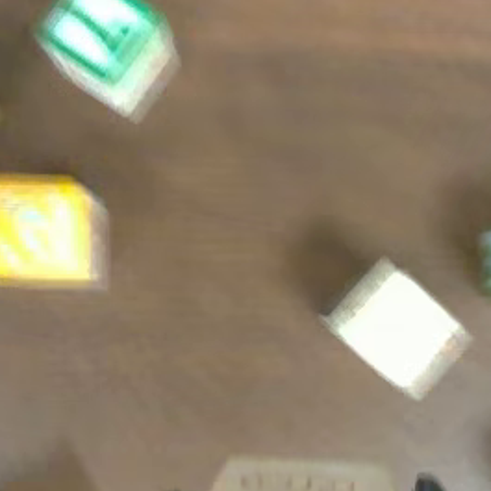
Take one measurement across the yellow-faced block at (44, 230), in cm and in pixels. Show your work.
True span ≈ 3.5 cm
Opposite edges: (44, 176), (44, 284)
Span in the image = 284 - 176 = 108 px
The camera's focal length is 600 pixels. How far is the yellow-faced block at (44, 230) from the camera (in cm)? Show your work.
Depth = focal length · true span / span in the image = 600 · 3.5 / 108 = 19.4 cm
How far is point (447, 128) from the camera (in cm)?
24.0
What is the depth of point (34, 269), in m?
0.198
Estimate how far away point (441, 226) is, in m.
0.240
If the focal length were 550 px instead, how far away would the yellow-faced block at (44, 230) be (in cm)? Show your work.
Depth = focal length · true span / span in the image = 550 · 3.5 / 108 = 17.8 cm
